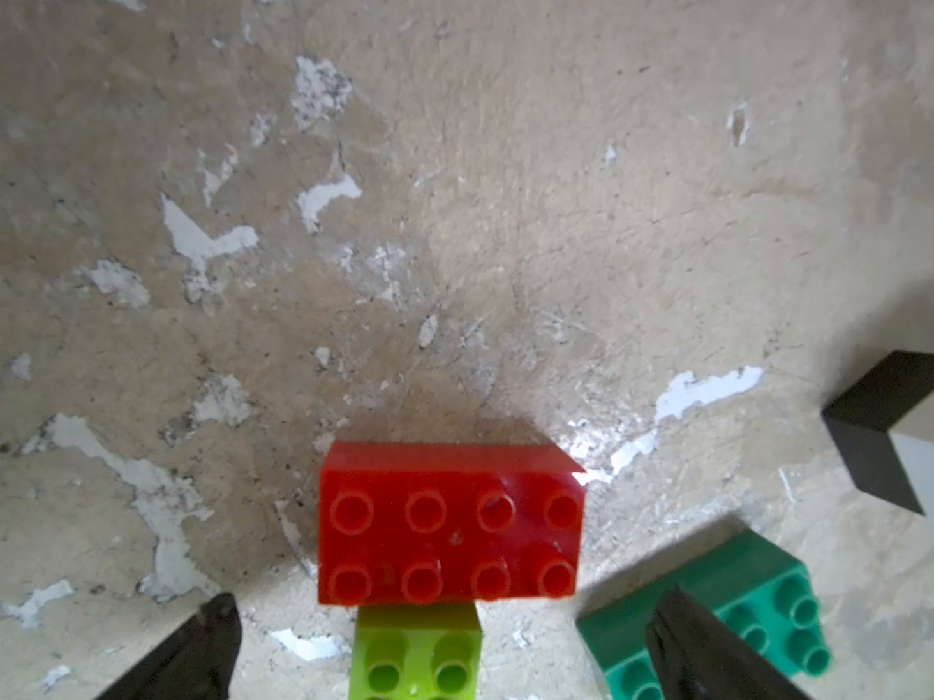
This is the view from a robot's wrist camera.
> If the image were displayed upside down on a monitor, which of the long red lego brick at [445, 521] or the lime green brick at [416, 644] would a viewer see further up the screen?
the lime green brick
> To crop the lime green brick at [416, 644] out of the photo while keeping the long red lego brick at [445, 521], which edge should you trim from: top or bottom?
bottom
